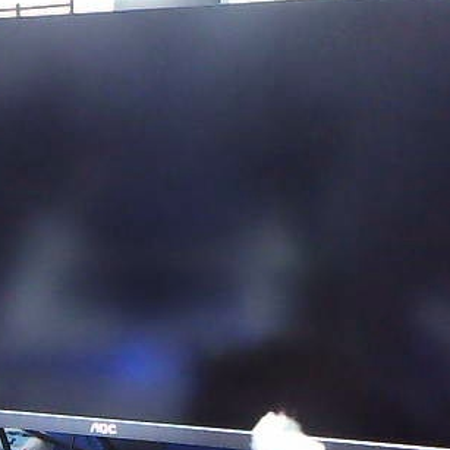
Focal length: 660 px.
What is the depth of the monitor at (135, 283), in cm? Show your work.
Physical span ~ 36.2 cm
Edge pixels: (135, 10), (135, 437)
Span in pixels = 437 - 10 = 427 px
Depth = focal length * physical span / span in pixels = 660 * 36.2 / 427 = 56.0 cm
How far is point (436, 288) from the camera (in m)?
0.517
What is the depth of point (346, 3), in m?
0.503
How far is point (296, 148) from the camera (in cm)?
52.6
